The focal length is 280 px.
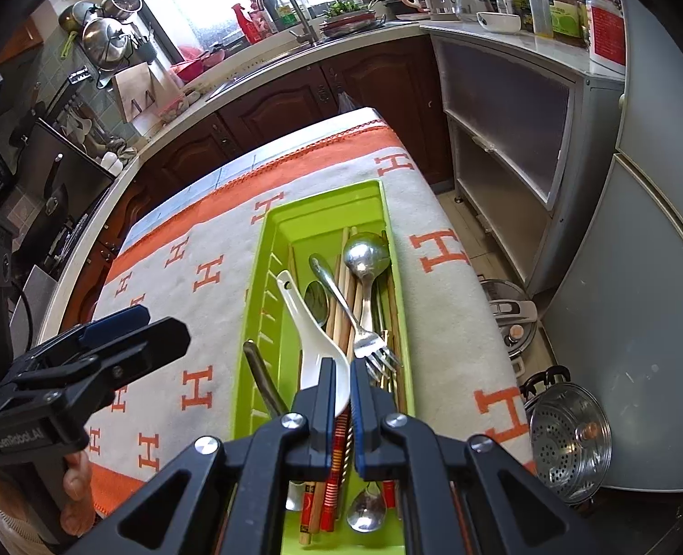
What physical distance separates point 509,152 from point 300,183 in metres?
0.530

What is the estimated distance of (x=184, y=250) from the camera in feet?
1.245

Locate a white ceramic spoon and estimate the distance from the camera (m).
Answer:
(311, 329), 0.199 m

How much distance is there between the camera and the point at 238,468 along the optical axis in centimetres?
6.1

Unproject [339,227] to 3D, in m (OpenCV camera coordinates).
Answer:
(-0.002, -0.051, 0.280)

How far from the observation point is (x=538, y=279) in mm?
630

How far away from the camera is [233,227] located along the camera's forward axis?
36.1 cm

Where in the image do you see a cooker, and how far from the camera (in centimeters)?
(510,307), 64.5 centimeters

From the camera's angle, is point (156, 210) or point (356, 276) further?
point (156, 210)

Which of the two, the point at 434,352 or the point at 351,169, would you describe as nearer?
the point at 434,352

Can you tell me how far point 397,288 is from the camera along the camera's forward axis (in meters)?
0.170

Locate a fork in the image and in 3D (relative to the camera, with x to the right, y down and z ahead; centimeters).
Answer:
(368,339), at (1.9, 4.2, 18.8)

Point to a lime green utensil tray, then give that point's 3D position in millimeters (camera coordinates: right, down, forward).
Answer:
(321, 209), at (-19, -66, 267)

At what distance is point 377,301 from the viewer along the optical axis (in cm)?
21.4

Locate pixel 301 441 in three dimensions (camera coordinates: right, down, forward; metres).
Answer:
(-0.012, 0.049, 0.073)

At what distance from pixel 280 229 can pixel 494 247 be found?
0.894 meters

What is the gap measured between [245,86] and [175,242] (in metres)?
0.605

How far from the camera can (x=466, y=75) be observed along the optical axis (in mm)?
555

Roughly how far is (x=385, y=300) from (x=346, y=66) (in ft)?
2.744

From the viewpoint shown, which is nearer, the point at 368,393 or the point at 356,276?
the point at 368,393

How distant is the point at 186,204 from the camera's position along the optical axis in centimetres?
49.0

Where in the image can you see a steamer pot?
(568, 449)
